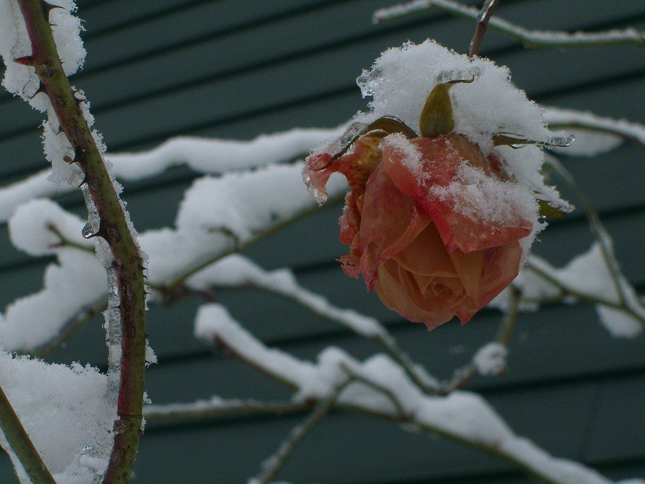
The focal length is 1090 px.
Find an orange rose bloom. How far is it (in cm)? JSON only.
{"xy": [423, 225], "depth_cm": 29.7}
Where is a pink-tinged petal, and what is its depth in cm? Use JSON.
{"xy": [442, 176], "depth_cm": 29.8}
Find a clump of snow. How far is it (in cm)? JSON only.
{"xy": [472, 121], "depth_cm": 31.8}
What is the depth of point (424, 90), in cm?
32.3
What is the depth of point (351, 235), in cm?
31.7
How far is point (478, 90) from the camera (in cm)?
31.9
